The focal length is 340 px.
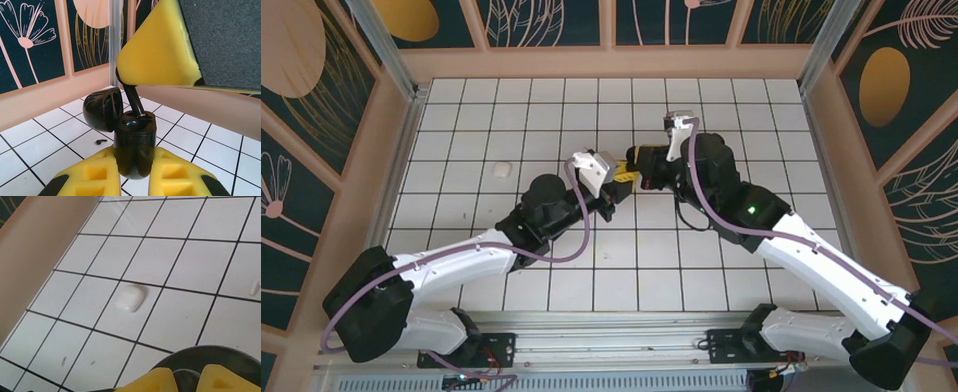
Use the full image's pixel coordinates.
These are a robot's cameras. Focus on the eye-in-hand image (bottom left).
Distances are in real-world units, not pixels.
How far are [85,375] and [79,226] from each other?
387mm

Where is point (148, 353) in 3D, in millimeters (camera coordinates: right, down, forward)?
(27, 86, 504)

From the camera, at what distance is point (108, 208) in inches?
30.95

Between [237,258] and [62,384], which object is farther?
[62,384]

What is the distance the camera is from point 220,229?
555mm

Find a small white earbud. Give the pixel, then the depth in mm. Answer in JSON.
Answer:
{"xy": [259, 283], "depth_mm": 458}

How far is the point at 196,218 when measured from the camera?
60.0cm

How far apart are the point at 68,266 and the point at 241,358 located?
0.653 metres

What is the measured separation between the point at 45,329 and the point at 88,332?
0.107m

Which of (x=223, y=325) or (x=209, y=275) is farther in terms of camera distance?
(x=209, y=275)

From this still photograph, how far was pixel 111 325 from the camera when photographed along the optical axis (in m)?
0.577

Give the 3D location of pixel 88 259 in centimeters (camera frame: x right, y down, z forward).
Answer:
(-8.4, -7.3, 71.5)

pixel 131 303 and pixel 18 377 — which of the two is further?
pixel 18 377

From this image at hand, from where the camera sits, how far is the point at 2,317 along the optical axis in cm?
77.8

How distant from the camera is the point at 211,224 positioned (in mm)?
572

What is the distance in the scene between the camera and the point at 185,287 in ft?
1.739

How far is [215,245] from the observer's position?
0.542 m

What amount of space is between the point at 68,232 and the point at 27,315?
0.729 feet
